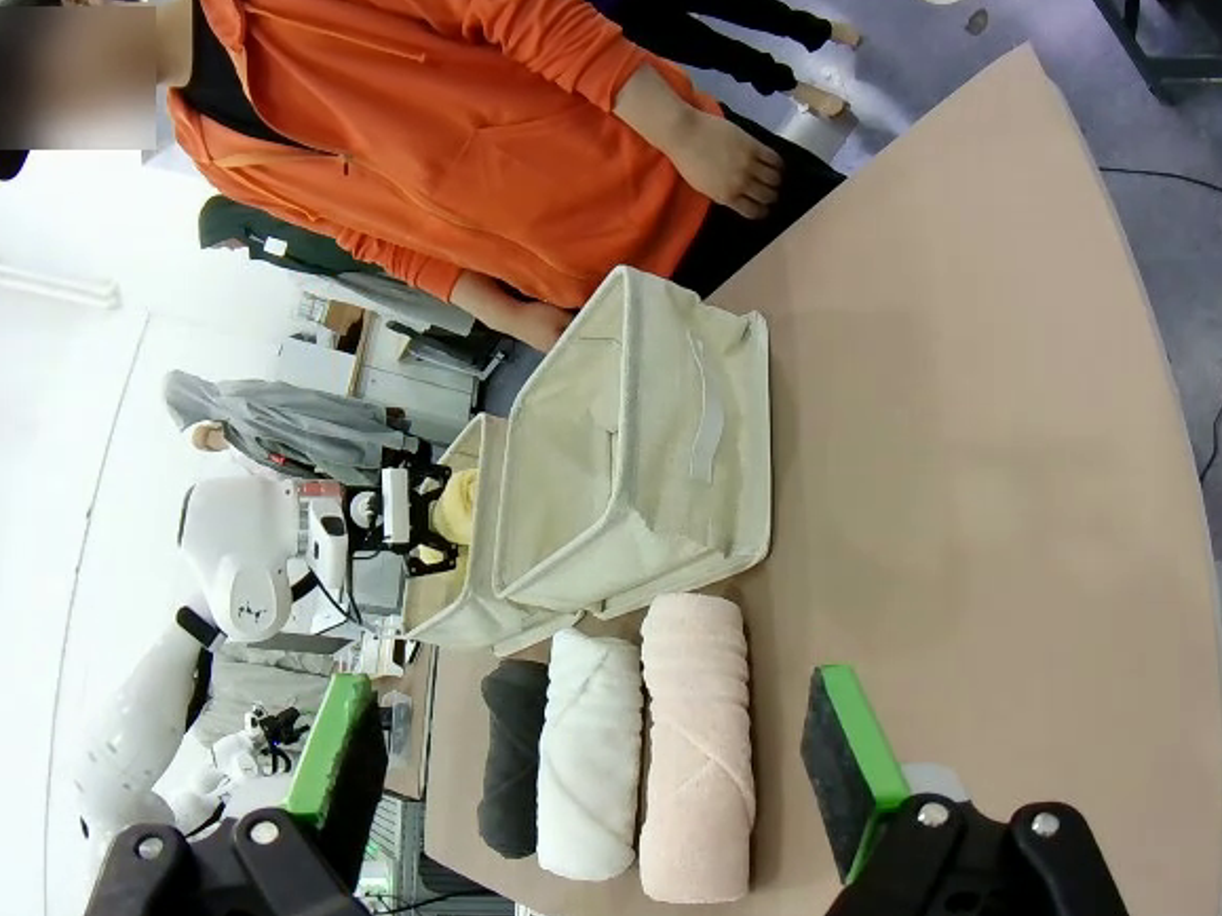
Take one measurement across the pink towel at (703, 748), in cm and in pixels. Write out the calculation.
Real span ≈ 6.8 cm
Opposite edges: (652, 748), (751, 749)
Span in the image = √((751 − 652)² + (749 − 748)²) = 99 px
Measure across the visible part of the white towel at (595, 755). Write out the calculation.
Real span ≈ 8.3 cm
Opposite edges: (542, 752), (639, 758)
Span in the image = √((639 − 542)² + (758 − 752)²) = 97 px
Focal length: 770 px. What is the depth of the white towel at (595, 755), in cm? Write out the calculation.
Depth = focal length × real span ÷ span in the image = 770 × 8.3 ÷ 97 = 65.9 cm
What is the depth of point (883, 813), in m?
0.10
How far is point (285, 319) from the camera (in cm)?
488.0
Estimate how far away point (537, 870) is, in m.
0.78
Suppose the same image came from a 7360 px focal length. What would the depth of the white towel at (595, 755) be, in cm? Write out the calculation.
Depth = focal length × real span ÷ span in the image = 7360 × 8.3 ÷ 97 = 629.8 cm
